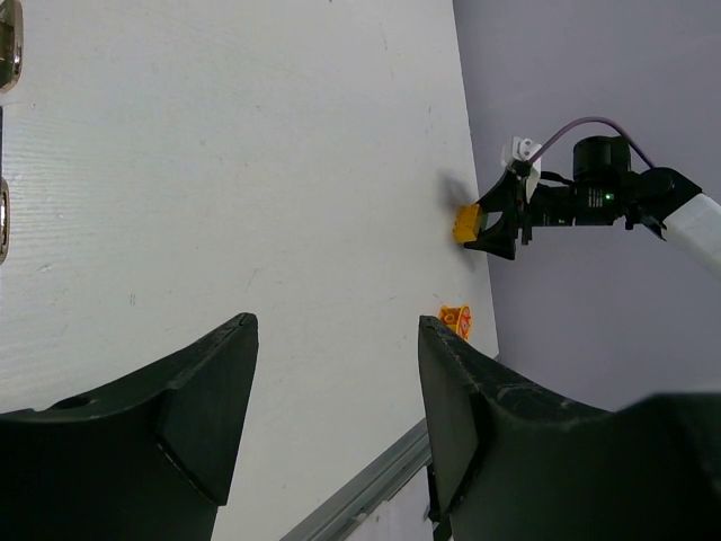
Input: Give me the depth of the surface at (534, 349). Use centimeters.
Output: approximately 81.7 centimeters
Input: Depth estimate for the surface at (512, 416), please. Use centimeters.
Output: approximately 6.5 centimeters
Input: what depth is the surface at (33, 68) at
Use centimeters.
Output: approximately 23.1 centimeters
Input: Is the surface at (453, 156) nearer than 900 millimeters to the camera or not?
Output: yes
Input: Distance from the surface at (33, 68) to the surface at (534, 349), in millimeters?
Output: approximately 813 millimeters
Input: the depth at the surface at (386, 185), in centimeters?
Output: approximately 52.4 centimeters
